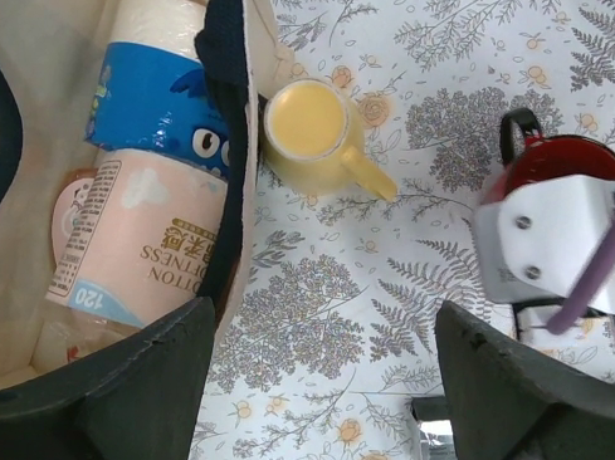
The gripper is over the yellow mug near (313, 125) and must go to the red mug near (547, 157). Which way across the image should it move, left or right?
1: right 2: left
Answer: 1
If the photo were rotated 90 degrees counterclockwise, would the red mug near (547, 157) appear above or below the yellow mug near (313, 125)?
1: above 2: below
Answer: 1
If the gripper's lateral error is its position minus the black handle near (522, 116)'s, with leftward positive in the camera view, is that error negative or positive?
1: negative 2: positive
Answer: 2
